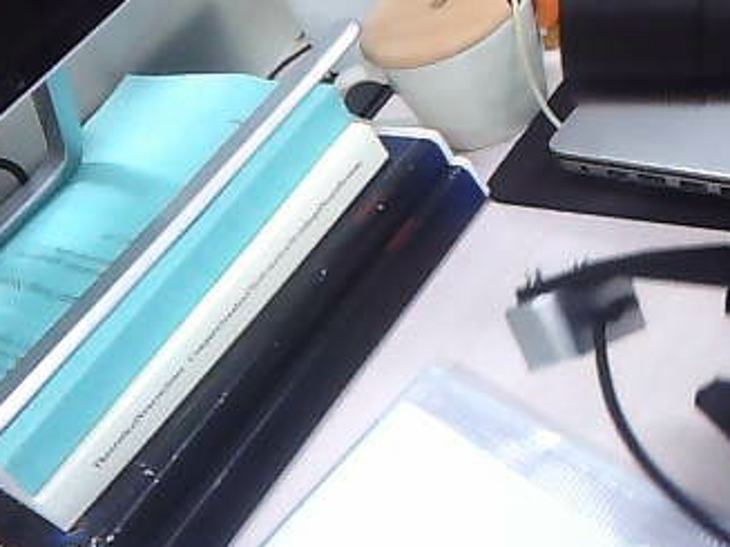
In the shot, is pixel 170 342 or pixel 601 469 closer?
pixel 601 469

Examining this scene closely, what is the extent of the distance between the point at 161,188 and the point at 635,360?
0.829 ft

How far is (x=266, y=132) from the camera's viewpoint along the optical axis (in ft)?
1.71

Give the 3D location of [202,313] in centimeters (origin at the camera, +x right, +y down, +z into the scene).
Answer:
(-7.8, 1.9, 48.4)

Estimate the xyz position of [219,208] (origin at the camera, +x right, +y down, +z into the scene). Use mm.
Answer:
(-71, -32, 497)

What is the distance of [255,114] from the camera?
53.5 centimetres

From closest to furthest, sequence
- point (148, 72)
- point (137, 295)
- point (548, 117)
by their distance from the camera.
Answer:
point (137, 295), point (548, 117), point (148, 72)

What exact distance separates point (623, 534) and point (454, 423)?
101 mm

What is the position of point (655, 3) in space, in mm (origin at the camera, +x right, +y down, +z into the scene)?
(83, -77, 287)

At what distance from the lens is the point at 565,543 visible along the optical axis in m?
0.39

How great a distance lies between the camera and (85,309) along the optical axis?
18.36 inches

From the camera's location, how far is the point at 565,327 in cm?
33.8

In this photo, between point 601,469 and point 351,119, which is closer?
point 601,469

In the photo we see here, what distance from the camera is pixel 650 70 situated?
11.74 inches

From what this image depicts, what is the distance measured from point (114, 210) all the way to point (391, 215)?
14.5cm

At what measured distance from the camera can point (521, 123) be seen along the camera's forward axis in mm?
594

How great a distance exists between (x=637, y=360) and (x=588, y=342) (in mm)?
113

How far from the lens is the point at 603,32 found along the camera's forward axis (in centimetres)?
29.6

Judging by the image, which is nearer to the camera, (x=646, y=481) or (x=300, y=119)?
(x=646, y=481)

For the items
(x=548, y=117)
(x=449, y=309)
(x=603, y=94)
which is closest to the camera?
(x=603, y=94)

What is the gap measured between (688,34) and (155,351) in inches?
11.24

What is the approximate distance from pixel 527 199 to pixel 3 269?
0.922 feet

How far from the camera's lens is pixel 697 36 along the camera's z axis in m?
0.29
